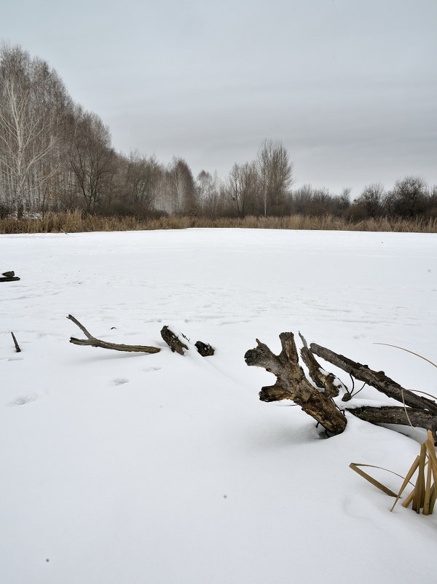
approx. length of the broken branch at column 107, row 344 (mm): 909
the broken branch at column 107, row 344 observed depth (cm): 348.3
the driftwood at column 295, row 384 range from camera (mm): 2187
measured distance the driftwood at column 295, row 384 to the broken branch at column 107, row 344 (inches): 77.5
